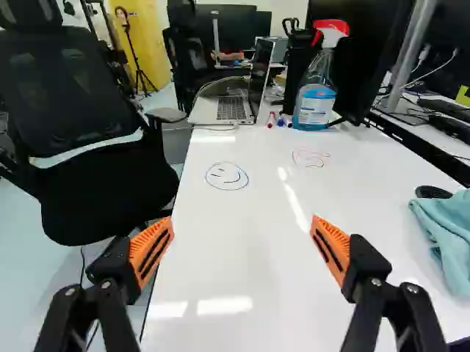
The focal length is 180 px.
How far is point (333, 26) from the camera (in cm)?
40.5
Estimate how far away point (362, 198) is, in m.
0.330
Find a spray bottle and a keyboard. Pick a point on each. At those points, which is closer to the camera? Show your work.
Spray bottle: pixel (312, 115), depth ≈ 52.5 cm
Keyboard: pixel (230, 109), depth ≈ 66.5 cm
Comparison: 52.5 < 66.5
Closer to the camera: spray bottle
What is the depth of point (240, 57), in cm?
191.6
